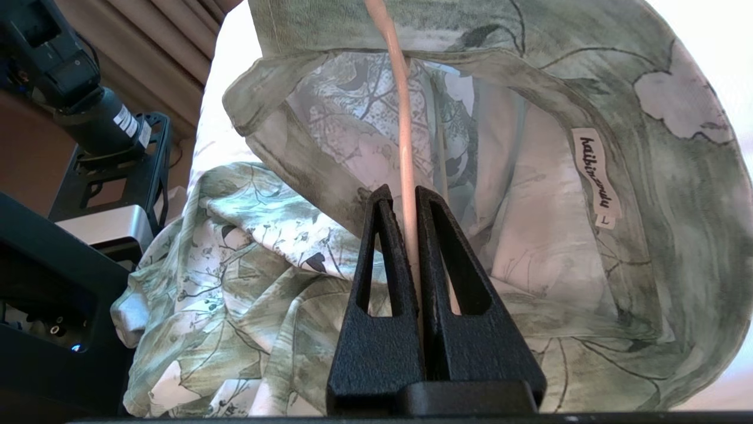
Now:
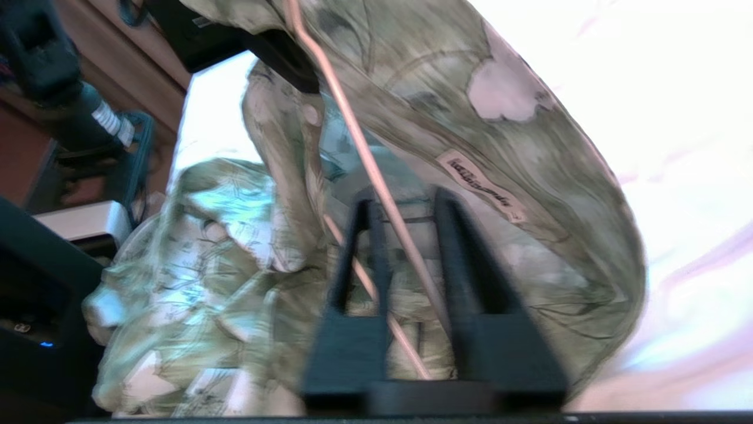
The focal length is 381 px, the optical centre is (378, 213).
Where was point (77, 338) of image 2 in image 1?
[106, 340]
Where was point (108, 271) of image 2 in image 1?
[133, 275]
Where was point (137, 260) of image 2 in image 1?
[161, 264]
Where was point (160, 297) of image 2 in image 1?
[182, 305]
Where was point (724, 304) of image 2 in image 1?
out of view
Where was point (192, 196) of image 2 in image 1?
[211, 202]
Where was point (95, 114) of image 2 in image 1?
[115, 118]
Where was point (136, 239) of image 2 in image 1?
[159, 244]
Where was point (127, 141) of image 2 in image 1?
[145, 143]
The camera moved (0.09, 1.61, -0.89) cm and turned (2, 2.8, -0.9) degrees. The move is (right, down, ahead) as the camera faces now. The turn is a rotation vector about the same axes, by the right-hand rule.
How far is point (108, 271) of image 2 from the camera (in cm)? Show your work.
In image 1: (133, 275)
Lens distortion: small
With the camera's turn undone = (133, 275) rotated by (-2, -2.8, 0.9) degrees = (103, 287)
Shift in y = 287 − 271 = 16 px
Pixels from centre = 287 − 213 = 74 px
Depth = (focal length × move down − pixels from centre × move ahead) ÷ shift = (381 × 1.61 − 74 × (-0.89)) ÷ 16 = (613.41 − (-65.86)) ÷ 16 = 679.27 ÷ 16 = 42.5 cm
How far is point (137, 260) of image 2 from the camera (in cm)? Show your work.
In image 1: (161, 264)
Lens distortion: small
With the camera's turn undone = (161, 264) rotated by (-2, -2.8, 0.9) degrees = (133, 276)
Shift in y = 276 − 260 = 16 px
Pixels from centre = 276 − 213 = 63 px
Depth = (focal length × move down − pixels from centre × move ahead) ÷ shift = (381 × 1.61 − 63 × (-0.89)) ÷ 16 = (613.41 − (-56.07)) ÷ 16 = 669.48 ÷ 16 = 41.8 cm
